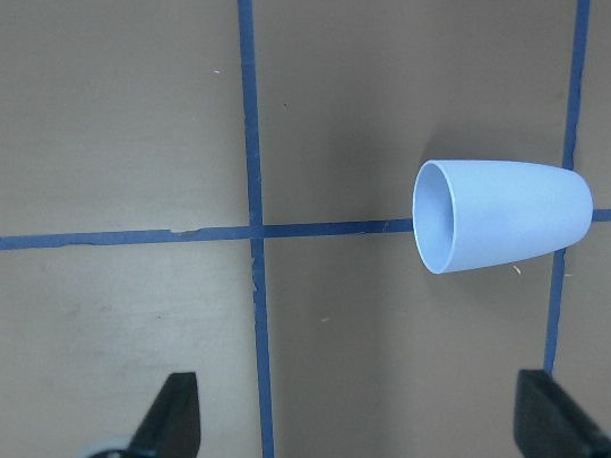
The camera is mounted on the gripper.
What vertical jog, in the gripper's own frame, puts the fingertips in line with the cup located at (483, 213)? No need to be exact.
3 centimeters up
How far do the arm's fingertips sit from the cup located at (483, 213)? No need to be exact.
about 21 centimeters
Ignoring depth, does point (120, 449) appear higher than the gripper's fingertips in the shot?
no
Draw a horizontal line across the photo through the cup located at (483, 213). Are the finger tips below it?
yes
